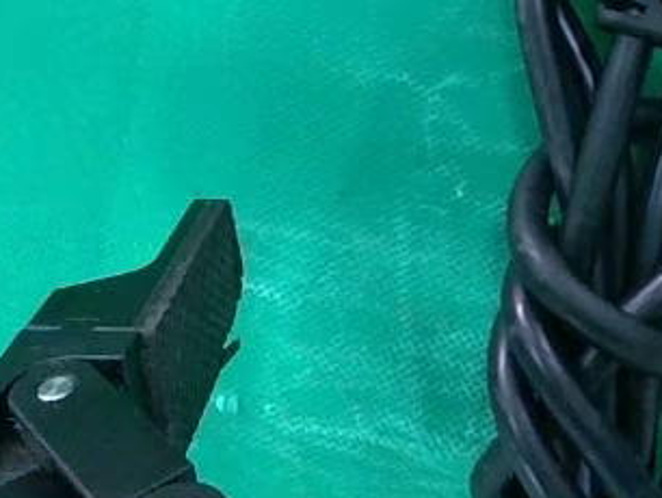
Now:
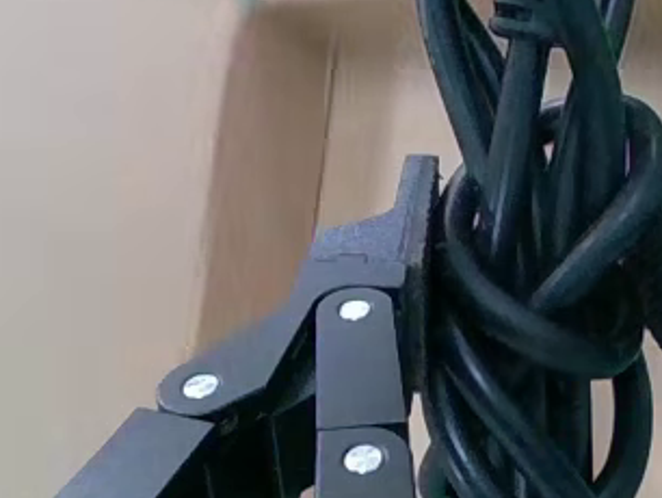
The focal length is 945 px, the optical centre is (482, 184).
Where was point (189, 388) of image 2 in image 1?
on the gripper
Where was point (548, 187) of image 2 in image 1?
moved
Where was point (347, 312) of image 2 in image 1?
on the gripper
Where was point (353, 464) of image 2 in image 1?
on the gripper
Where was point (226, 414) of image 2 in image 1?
on the gripper
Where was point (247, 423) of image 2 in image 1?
on the gripper
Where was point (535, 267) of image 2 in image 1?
moved
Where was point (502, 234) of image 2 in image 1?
moved
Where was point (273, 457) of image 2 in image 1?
on the gripper
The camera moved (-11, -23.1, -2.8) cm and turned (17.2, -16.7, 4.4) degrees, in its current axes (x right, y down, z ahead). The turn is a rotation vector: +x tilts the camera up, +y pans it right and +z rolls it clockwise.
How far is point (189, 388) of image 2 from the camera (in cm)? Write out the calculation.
Match in image 1: it moves with the camera, so can't triangulate
Depth ≈ 10.6 cm
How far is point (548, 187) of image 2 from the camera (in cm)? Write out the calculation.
Match in image 1: it moved, so can't triangulate
Depth ≈ 14.8 cm
